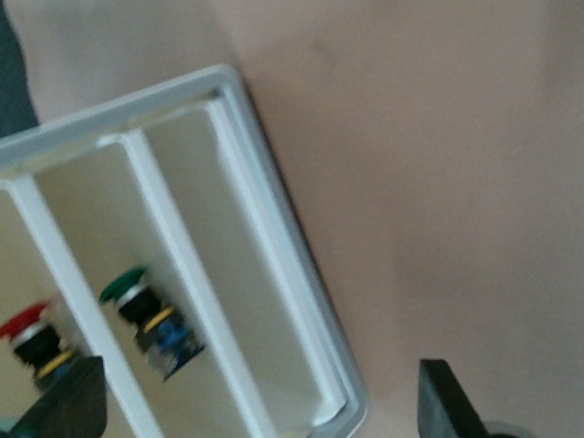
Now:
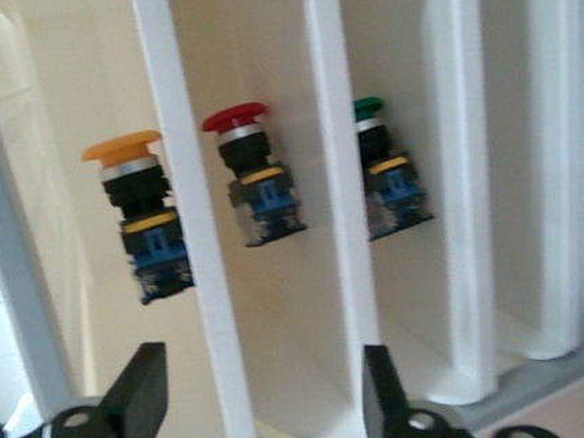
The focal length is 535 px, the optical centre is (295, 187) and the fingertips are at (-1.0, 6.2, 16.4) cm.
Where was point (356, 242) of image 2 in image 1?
[132, 398]
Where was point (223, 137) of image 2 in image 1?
[15, 342]
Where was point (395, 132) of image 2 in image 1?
[159, 288]
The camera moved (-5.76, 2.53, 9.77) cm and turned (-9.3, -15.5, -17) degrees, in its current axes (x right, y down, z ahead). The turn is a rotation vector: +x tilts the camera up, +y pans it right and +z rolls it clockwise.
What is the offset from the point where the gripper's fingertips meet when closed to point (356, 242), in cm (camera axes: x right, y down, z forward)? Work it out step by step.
Same point in image 1: (132, 398)
Lens distortion: small
With the camera's turn undone = (132, 398) rotated by (9.3, 15.5, 17) degrees = (247, 265)
Shift in x = 247 - 356 = -109 px
Pixels from centre = 247 - 295 = -48 px
Depth = (focal length * move right - pixels from centre * move ahead) / shift = (535 * (-5.76) - (-48) * 9.77) / (-109) = (-3081.6 - (-468.96)) / (-109) = -2612.64 / (-109) = 24.0 cm
Right of the camera = (x - centre x) * depth / focal length = (356 - 295) * 24.0 / 535 = 2.7 cm
Down from the camera = (y - centre y) * depth / focal length = (242 - 187) * 24.0 / 535 = 2.5 cm
Offset = (right, down, depth) - fingertips = (2.7, 2.5, 24.0) - (-1.0, 6.2, 16.4) = (3.7, -3.7, 7.6) cm
If I closed now, would that point be between the fingertips? no
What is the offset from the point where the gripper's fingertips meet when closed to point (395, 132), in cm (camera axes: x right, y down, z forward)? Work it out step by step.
Same point in image 1: (159, 288)
Lens distortion: small
With the camera's turn undone = (159, 288) rotated by (9.3, 15.5, 17) degrees = (296, 178)
Shift in x = 296 - 395 = -99 px
Pixels from centre = 296 - 295 = 1 px
Depth = (focal length * move right - pixels from centre * move ahead) / shift = (535 * (-5.76) - 1 * 9.77) / (-99) = (-3081.6 - 9.77) / (-99) = -3091.37 / (-99) = 31.2 cm
Right of the camera = (x - centre x) * depth / focal length = (395 - 295) * 31.2 / 535 = 5.8 cm
Down from the camera = (y - centre y) * depth / focal length = (132 - 187) * 31.2 / 535 = -3.2 cm
Offset = (right, down, depth) - fingertips = (5.8, -3.2, 31.2) - (-1.0, 6.2, 16.4) = (6.8, -9.4, 14.8) cm
If I closed now, would that point be between the fingertips? no
